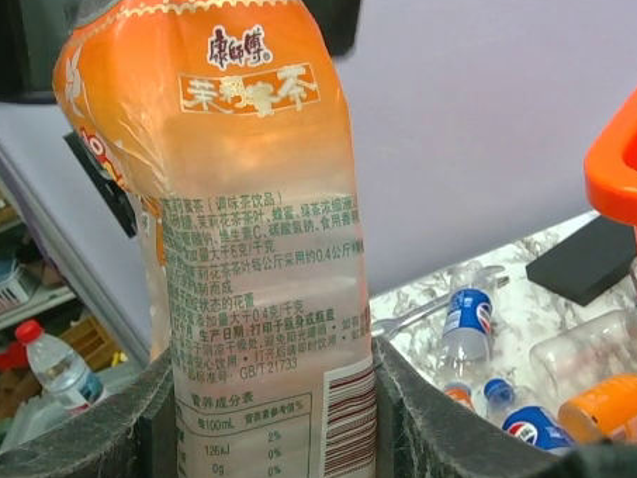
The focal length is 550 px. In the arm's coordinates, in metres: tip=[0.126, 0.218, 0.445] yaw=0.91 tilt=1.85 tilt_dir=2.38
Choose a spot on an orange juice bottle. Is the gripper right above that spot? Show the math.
Orange juice bottle: at (194, 68)
Going straight down, the gripper lands at: (292, 347)
Gap right in the image: about 0.012 m, ignoring height (the point only appears left of the landing spot because of the viewpoint)
Gap up in the image: about -0.014 m, ignoring height (the point only appears above the landing spot because of the viewpoint)
Image right, in the arm's axes = (cos(yaw), sin(yaw)) = (cos(0.91), sin(0.91)) = (0.614, 0.790)
Image up, in the arm's axes = (-sin(yaw), cos(yaw)) = (-0.790, 0.614)
Move = gap right * image right + gap up * image up = 0.012 * (0.614, 0.790) + (-0.014) * (-0.790, 0.614) = (0.018, 0.001) m
Goal = tip + move = (0.126, 0.218) + (0.018, 0.001) = (0.144, 0.219) m
Distance to move = sqrt(0.018^2 + 0.001^2) = 0.018 m
Lined up (within 0.02 m)? 0.018 < 0.02, so yes
